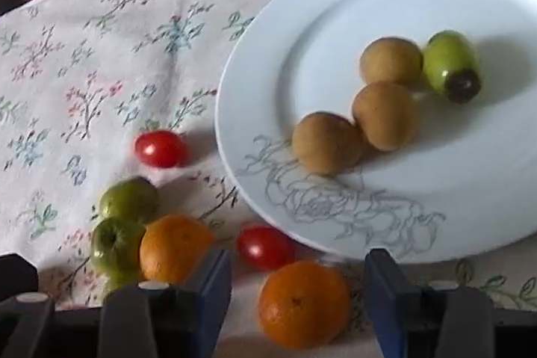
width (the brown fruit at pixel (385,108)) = 26 millimeters
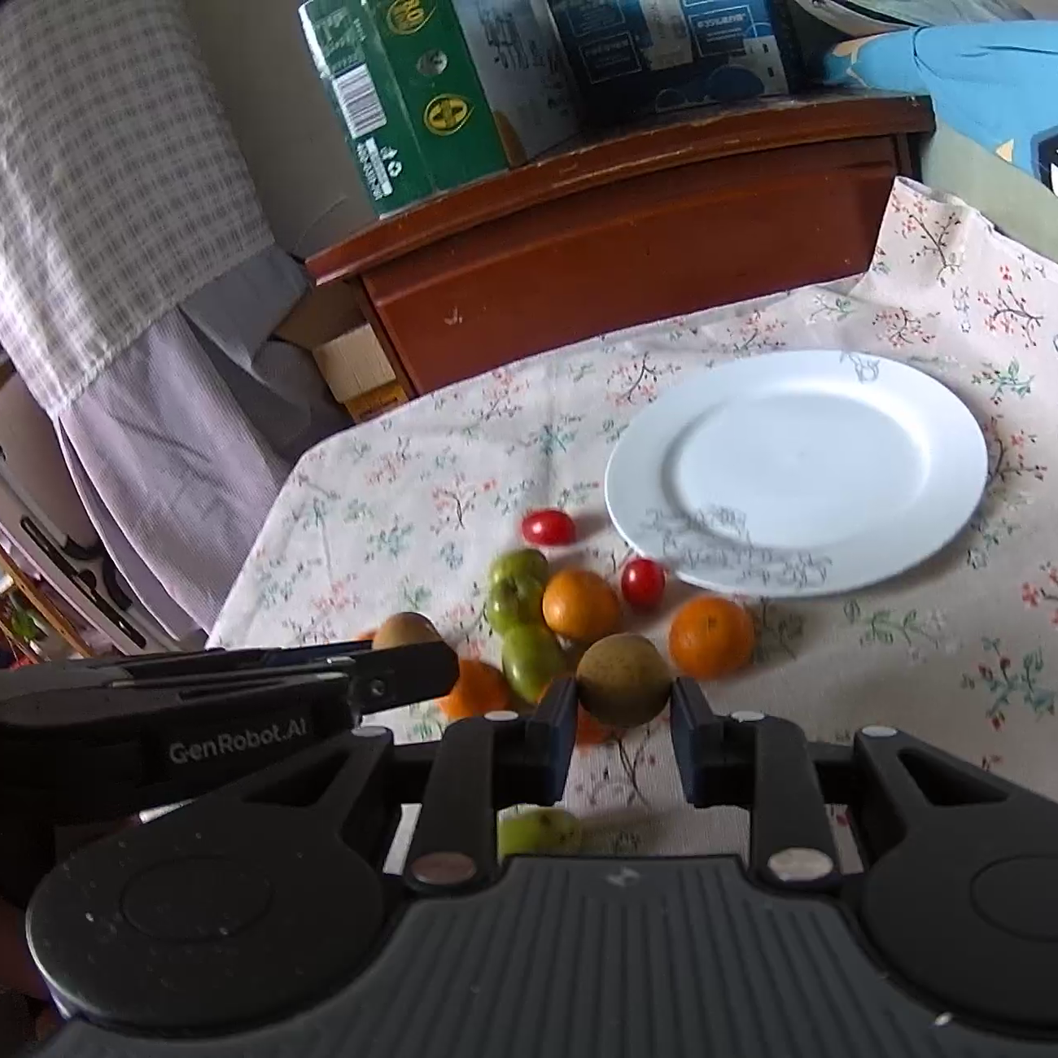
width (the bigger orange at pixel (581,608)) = 33 millimeters
